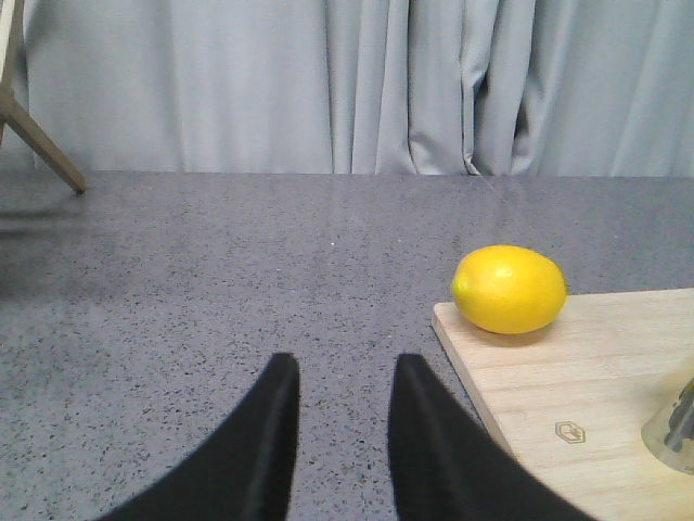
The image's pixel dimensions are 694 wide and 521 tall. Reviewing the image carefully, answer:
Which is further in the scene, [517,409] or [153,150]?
[153,150]

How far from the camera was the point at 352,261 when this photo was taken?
1.719ft

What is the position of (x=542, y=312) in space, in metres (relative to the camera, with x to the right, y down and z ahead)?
(0.135, 0.051, 0.371)

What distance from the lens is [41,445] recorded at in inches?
12.38

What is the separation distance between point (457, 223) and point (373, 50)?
23.4 cm

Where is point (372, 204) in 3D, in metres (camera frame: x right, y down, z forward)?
(0.030, -0.041, 0.647)

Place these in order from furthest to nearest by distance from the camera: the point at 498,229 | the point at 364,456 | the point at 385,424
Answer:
the point at 498,229 → the point at 385,424 → the point at 364,456

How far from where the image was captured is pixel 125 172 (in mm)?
691

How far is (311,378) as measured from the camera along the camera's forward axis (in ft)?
1.230

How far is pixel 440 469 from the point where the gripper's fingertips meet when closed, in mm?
44

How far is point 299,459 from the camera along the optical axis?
0.315 m

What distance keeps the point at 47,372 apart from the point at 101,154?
390 millimetres

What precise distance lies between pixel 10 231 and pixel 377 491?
451mm

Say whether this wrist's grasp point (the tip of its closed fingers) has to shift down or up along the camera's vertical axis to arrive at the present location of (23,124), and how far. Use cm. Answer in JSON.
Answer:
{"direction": "up", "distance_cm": 13.2}

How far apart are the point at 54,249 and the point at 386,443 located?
37.3cm

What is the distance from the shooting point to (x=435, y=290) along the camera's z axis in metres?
0.484

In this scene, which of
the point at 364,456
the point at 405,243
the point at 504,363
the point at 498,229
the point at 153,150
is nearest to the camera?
the point at 364,456

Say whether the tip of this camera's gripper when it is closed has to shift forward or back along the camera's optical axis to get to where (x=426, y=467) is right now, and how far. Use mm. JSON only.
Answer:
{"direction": "back", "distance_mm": 34}

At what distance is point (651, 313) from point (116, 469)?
0.405 m

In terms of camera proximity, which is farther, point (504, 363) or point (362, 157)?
point (362, 157)

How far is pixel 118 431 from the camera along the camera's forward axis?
0.326m

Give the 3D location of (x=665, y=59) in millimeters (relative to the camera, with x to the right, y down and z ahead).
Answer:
(416, -235, 707)

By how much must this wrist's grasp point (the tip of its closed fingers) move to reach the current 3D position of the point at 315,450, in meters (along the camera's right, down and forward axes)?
(-0.019, 0.094, 0.204)

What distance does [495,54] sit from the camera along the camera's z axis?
2.211 feet

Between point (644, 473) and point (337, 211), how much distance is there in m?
0.406

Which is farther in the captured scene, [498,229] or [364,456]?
[498,229]

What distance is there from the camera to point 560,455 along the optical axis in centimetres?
30.4
